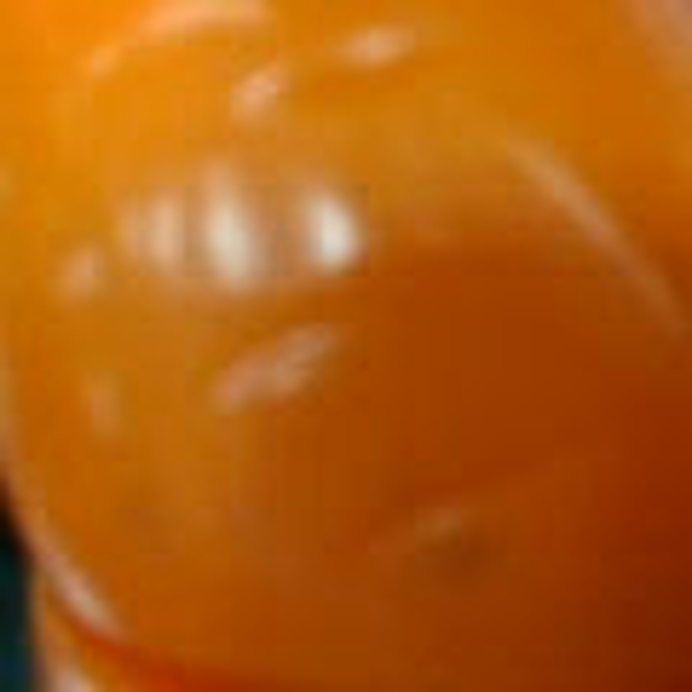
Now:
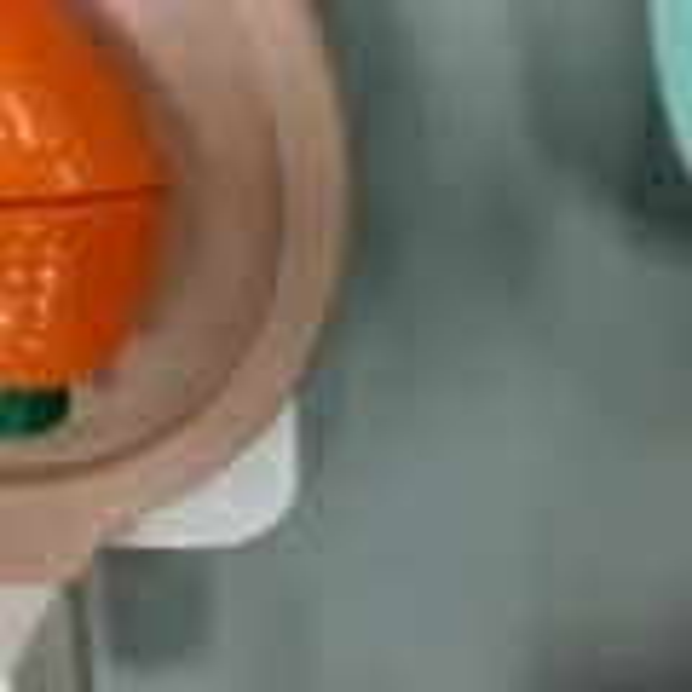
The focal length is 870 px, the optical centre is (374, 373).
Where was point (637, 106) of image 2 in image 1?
out of view
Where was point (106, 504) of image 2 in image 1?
out of view
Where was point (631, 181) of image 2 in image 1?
out of view
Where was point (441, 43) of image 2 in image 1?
out of view
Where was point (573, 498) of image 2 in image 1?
out of view
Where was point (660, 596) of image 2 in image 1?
out of view
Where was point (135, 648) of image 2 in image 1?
out of view
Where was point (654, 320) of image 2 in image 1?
out of view
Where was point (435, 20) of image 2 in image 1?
out of view
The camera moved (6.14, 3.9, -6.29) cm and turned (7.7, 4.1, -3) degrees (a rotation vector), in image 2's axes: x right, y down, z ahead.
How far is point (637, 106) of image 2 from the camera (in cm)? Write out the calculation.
In image 1: out of view, so can't triangulate
Depth by eye ≈ 18.8 cm
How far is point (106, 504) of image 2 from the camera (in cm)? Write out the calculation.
In image 1: out of view, so can't triangulate
Depth by eye ≈ 16.5 cm
